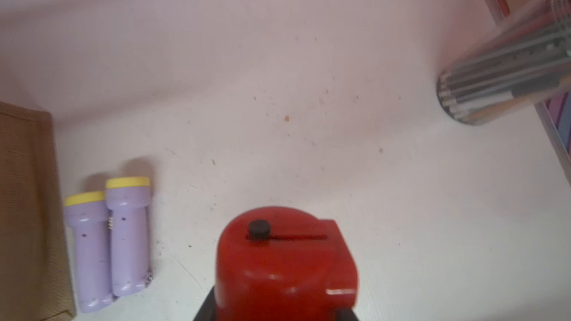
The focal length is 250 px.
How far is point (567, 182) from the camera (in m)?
0.309
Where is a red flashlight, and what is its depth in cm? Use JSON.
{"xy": [275, 264], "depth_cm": 6.5}
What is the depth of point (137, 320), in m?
0.288
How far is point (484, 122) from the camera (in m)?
0.313
